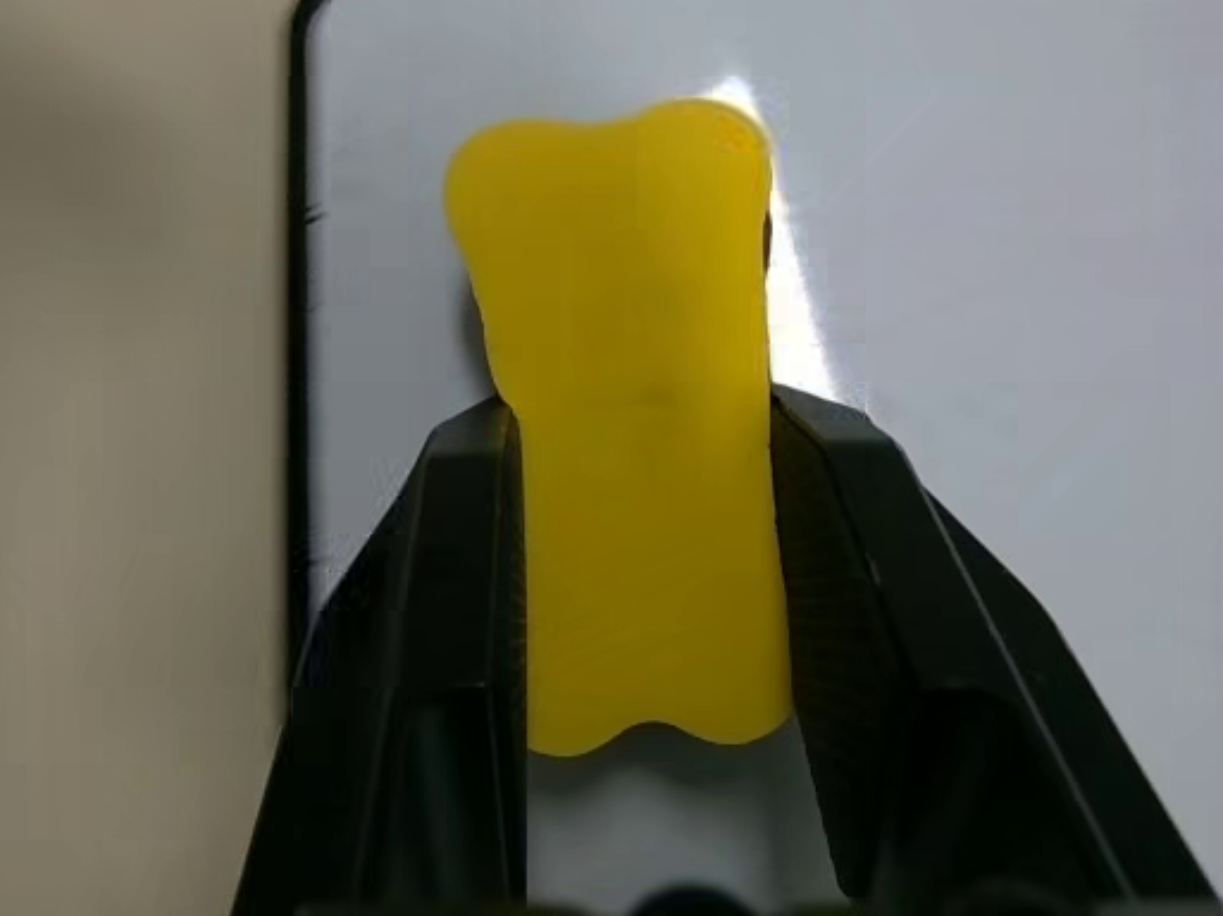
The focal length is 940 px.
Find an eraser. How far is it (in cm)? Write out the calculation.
Pixel: (625, 394)
Edge pixels: (603, 123), (646, 720)
Apparent span = √((646 - 603)² + (720 - 123)²) = 599 px
Physical span ≈ 6.1 cm
Distance from the camera = focal length · physical span / apparent span = 940 · 6.1 / 599 = 9.6 cm
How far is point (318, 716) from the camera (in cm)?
6.2
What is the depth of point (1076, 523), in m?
0.116
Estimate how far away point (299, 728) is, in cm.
6.2
